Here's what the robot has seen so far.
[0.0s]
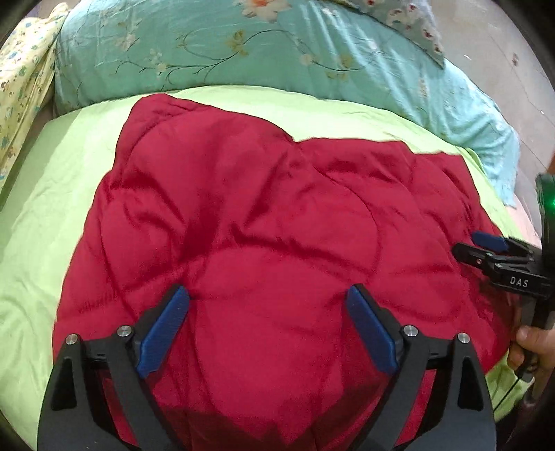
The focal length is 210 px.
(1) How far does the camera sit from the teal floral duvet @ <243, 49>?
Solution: Depth: 345 mm.
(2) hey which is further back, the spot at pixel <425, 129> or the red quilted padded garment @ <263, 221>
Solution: The spot at pixel <425, 129> sits farther back.
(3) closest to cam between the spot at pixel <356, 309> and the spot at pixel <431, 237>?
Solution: The spot at pixel <356, 309> is the nearer one.
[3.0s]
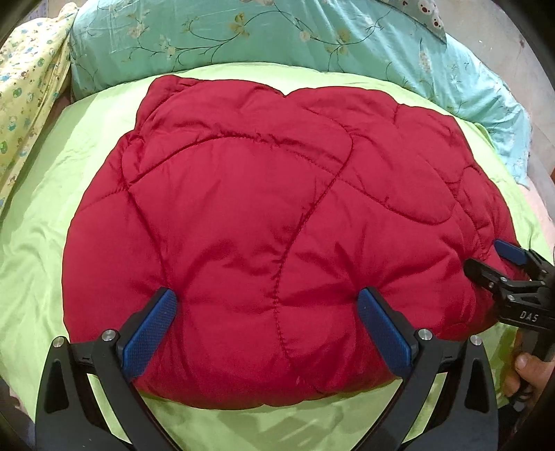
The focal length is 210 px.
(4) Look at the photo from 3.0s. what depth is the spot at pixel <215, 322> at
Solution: The camera is 94 mm from the spot at pixel <215, 322>.
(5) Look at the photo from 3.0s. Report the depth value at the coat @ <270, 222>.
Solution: Approximately 106 mm.
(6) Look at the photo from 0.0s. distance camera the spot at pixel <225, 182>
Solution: It's roughly 127 mm from the lens.
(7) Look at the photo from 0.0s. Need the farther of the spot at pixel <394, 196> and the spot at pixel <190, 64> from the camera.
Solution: Probably the spot at pixel <190, 64>.
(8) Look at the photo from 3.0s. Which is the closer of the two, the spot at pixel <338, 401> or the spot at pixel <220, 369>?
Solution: Should be the spot at pixel <220, 369>.
